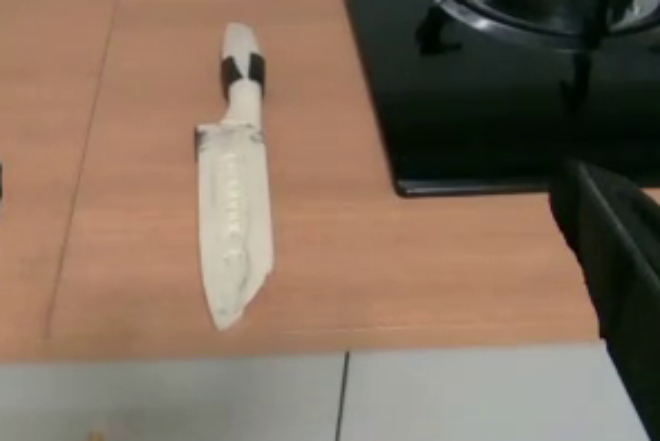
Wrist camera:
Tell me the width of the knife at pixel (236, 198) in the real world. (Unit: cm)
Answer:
The knife at pixel (236, 198): about 4.0 cm.
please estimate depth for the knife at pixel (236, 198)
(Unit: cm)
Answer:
40.9 cm or so.
